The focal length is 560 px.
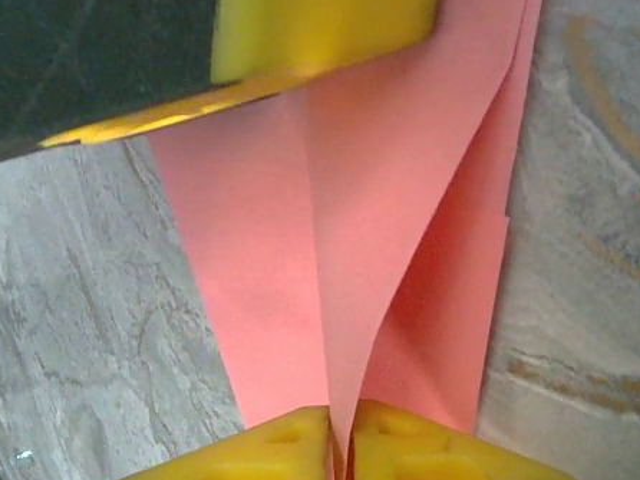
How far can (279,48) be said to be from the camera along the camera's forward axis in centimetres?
6.7

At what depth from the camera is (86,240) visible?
7.60 inches

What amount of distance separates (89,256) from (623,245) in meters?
0.17

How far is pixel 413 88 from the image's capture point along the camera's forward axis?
9.1 centimetres

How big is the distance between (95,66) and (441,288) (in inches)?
2.36

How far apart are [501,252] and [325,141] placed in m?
0.04

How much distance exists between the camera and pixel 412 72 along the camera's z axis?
0.09 metres

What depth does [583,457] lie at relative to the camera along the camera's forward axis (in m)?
0.08

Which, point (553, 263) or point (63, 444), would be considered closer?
point (553, 263)

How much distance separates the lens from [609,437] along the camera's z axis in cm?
7.6

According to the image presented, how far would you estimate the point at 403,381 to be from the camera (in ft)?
0.32

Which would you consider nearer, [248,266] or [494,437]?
[494,437]

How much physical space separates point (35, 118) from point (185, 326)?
0.09 meters

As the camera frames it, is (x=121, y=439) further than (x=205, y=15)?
Yes

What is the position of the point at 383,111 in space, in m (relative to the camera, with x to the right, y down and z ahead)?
(0.011, -0.022, 0.096)

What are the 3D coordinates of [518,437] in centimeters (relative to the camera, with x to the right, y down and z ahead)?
(3.0, 3.0, 8.6)

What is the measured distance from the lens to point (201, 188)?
0.14 m
